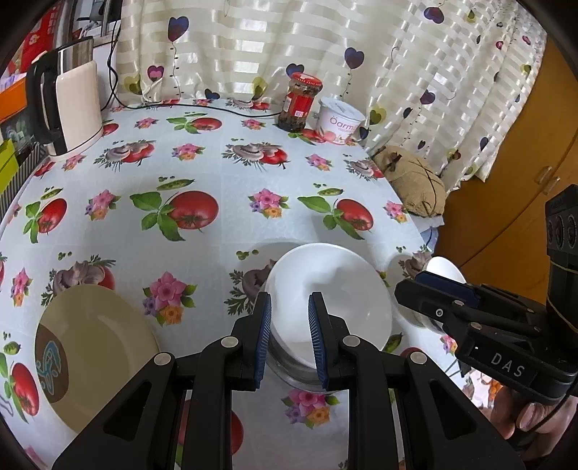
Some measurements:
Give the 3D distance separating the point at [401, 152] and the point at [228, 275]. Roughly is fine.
69 cm

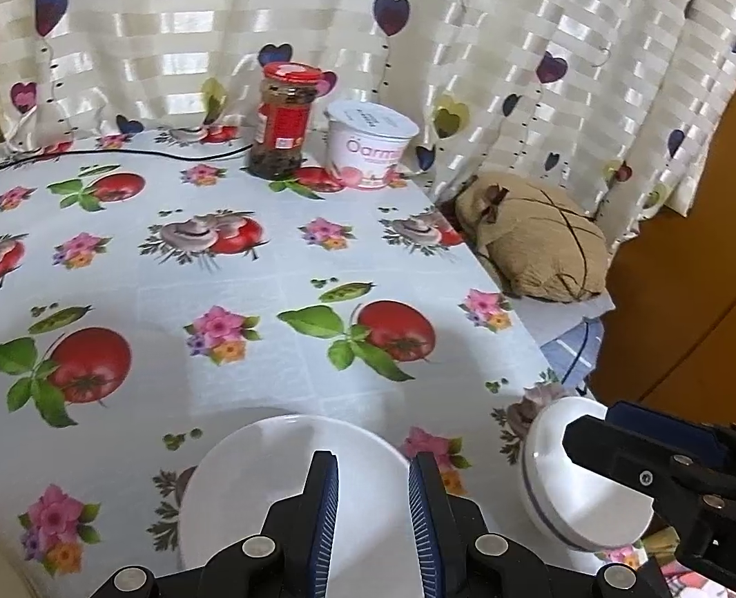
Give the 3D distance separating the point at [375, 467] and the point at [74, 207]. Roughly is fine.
41 cm

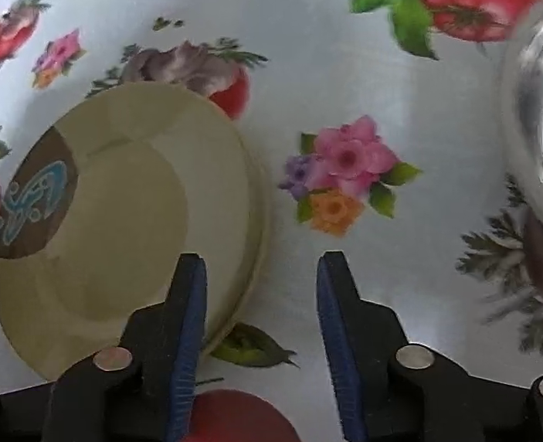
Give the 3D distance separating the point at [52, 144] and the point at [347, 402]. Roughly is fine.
21 cm

